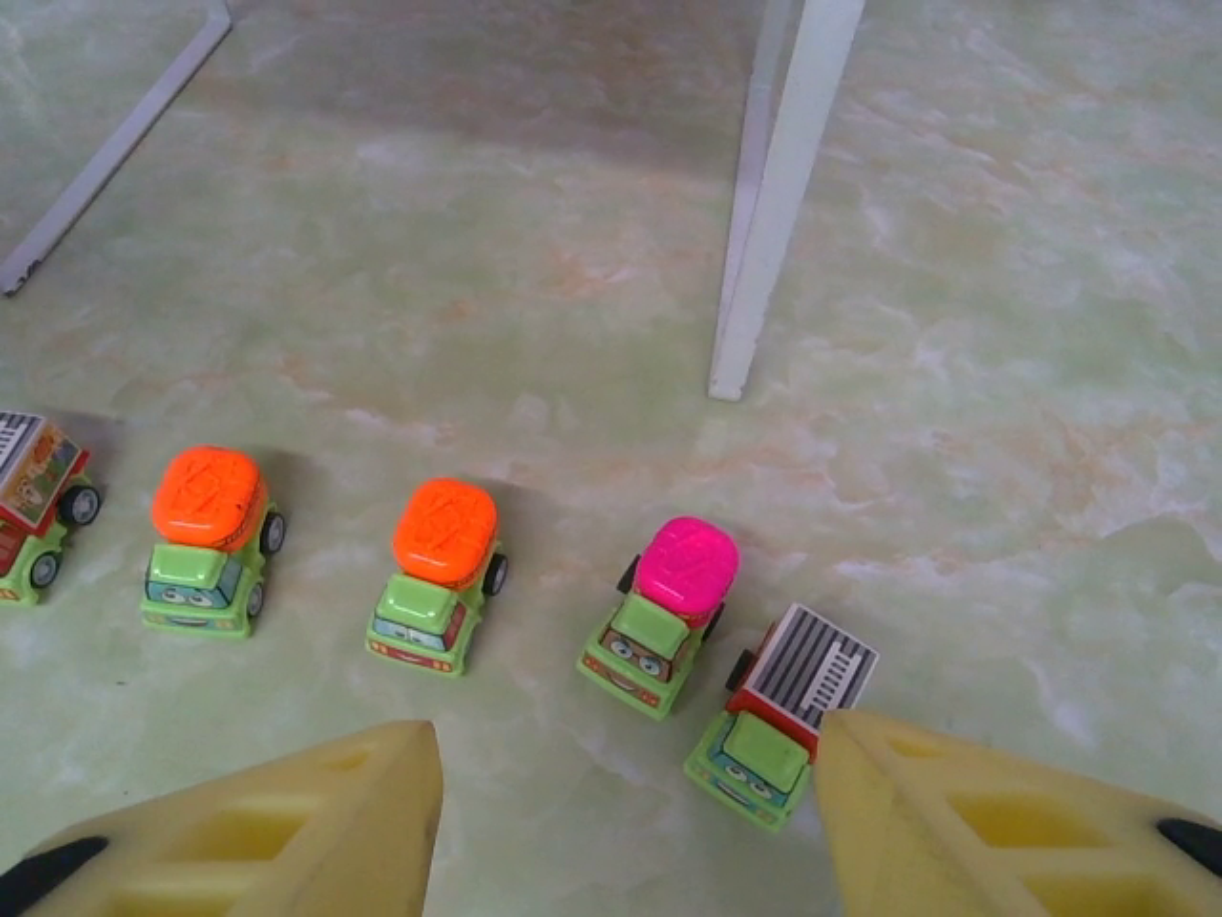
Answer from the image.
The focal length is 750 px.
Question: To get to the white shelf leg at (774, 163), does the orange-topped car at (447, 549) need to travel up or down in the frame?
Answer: up

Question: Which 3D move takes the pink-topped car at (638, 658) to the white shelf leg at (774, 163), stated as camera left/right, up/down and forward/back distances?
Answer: 3.4 centimetres to the right, 12.8 centimetres up, 1.4 centimetres back

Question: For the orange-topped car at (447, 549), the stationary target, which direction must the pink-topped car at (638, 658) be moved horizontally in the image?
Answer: left

